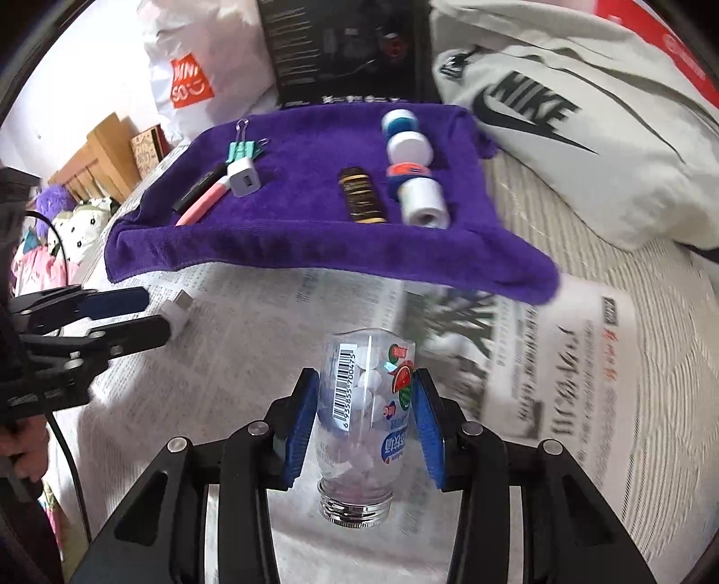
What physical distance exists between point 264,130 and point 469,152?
25.0 cm

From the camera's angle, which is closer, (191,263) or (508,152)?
(191,263)

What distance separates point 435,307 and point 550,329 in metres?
0.08

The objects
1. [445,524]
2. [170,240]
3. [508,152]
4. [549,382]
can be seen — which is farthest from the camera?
[508,152]

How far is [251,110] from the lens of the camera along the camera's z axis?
1.058 ft

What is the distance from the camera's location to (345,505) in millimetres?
88

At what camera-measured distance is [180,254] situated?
18.9cm

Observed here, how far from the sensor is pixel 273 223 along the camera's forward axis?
15.6cm

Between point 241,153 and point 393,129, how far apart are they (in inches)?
6.86

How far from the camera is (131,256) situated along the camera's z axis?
0.20 metres

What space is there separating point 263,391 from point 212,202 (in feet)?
0.64

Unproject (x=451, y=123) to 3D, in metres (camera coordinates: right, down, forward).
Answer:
(0.086, -0.181, 0.222)

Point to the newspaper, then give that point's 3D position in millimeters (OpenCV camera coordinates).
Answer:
(251, 359), at (-69, 33, 155)

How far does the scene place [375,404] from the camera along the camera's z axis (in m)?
0.10

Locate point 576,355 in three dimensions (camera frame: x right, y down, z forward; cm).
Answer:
(12.9, 3.0, 13.1)

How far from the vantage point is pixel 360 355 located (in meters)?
0.10

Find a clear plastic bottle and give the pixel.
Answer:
[366, 404]

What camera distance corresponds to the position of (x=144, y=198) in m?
0.21

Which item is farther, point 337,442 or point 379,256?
point 379,256
